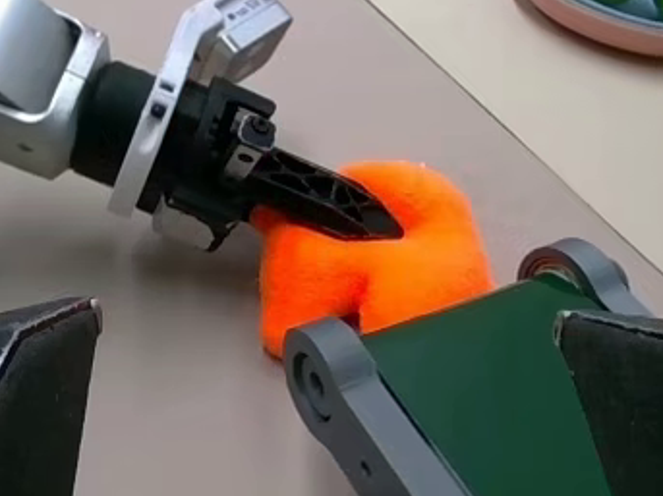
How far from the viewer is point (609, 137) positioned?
1.490 ft

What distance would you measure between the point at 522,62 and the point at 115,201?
32.1 centimetres

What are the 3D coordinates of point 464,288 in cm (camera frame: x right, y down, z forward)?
(5.0, 1.6, 29.4)

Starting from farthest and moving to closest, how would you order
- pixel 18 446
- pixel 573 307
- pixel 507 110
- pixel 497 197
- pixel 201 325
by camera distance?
pixel 507 110
pixel 497 197
pixel 201 325
pixel 573 307
pixel 18 446

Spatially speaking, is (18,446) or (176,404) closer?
(18,446)

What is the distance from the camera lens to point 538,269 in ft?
0.927

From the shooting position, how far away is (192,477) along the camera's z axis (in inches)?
10.17

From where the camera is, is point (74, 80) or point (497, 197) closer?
point (74, 80)

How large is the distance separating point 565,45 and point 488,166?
0.549ft

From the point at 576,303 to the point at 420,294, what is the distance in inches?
2.18

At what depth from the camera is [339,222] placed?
298 millimetres

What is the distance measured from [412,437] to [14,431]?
160 millimetres

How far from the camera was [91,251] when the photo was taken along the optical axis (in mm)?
329

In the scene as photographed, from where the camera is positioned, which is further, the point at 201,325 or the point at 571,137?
the point at 571,137

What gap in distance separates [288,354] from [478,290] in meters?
0.091

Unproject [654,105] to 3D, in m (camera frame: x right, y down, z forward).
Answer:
(0.198, -0.088, 0.490)

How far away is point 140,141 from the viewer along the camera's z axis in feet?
0.905

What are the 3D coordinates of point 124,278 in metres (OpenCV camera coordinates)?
(-0.088, 0.013, 0.321)

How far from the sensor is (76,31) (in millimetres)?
293

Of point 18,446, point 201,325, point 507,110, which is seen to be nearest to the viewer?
point 18,446

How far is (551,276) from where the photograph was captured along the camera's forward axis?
27.4 cm

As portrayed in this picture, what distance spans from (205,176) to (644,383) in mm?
224

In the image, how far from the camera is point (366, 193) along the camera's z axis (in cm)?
31.0
